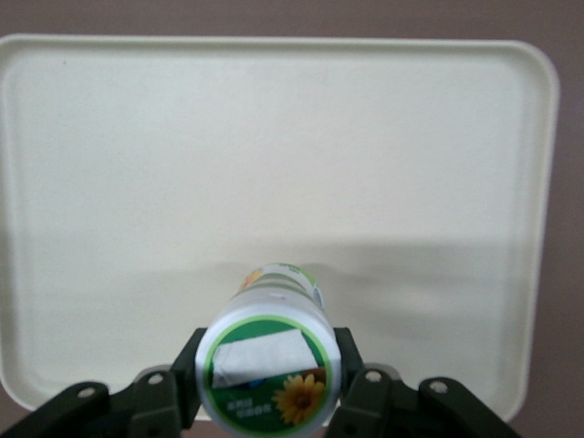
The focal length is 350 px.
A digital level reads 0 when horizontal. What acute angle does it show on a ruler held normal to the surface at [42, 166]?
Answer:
90 deg.
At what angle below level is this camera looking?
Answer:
83 deg.
